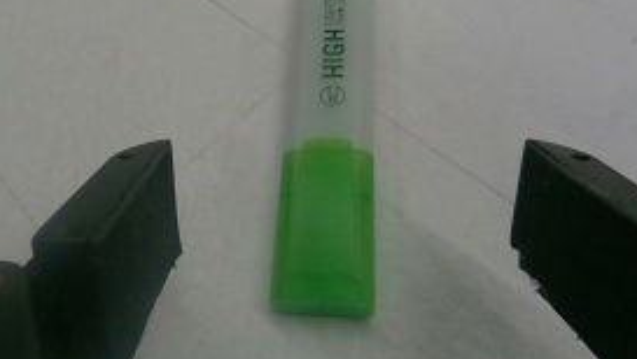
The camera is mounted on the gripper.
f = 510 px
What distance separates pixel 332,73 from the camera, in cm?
14.2 cm
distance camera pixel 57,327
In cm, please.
6.5 cm
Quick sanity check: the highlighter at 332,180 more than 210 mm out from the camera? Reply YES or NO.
NO
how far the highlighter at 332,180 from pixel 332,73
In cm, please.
3.5 cm
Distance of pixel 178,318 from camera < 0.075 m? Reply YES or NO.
NO
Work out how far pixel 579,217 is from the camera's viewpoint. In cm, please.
8.1 cm
